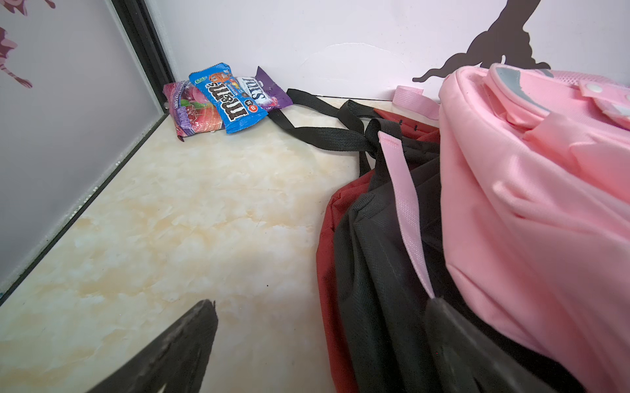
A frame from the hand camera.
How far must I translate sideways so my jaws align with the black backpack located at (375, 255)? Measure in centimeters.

About 3.4cm to the right, I think.

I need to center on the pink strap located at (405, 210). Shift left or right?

Looks like right.

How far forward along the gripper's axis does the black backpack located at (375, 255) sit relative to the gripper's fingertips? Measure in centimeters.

Estimated 3.4cm.

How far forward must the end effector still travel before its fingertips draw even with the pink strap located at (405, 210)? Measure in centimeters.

The pink strap located at (405, 210) is 6.4cm ahead.

